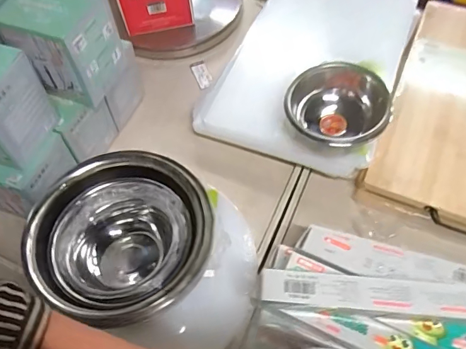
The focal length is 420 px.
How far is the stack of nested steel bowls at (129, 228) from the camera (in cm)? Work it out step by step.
Edge pixels: (21, 239), (212, 239)
Physical span ≈ 31.7 cm
Span in the image = 212 - 21 = 191 px
Depth = focal length × physical span / span in the image = 420 × 31.7 / 191 = 69.7 cm
